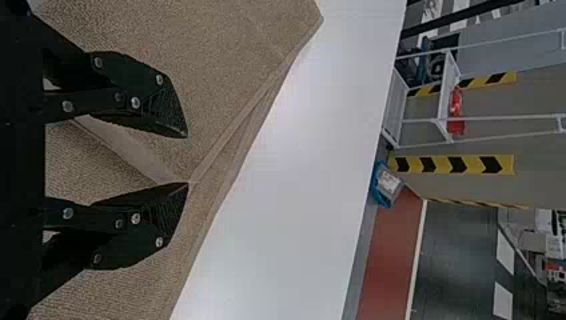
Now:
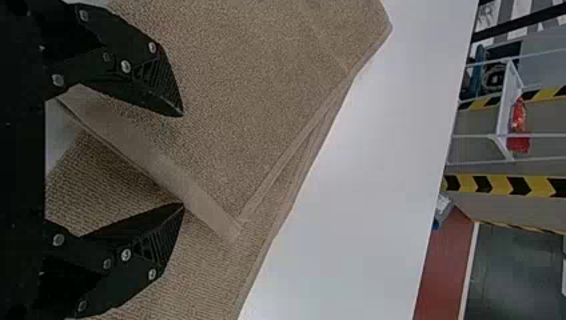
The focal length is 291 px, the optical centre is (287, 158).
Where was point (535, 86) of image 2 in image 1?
[470, 74]
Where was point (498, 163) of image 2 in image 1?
[440, 144]
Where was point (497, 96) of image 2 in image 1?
[439, 84]
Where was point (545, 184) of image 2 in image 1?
[477, 162]
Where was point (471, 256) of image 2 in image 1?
[421, 231]
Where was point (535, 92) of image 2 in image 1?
[470, 80]
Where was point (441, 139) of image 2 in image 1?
[374, 119]
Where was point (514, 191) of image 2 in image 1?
[453, 169]
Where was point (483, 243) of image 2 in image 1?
[431, 218]
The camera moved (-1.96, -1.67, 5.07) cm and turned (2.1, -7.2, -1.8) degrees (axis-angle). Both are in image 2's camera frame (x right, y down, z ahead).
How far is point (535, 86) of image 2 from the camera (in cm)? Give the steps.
In image 1: (470, 74)
Lens distortion: small
With the camera's turn undone = (470, 74) rotated by (-2.1, 7.2, 1.8) degrees = (526, 85)
Parallax in x = 526 - 535 = -9 px, too small to triangulate
Estimated depth: about 191.4 cm
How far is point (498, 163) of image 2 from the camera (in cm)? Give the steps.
In image 1: (440, 144)
Lens distortion: small
With the camera's turn undone = (440, 144) rotated by (-2.1, 7.2, 1.8) degrees = (490, 160)
Parallax in x = 490 - 498 = -8 px, too small to triangulate
Estimated depth: about 184.7 cm
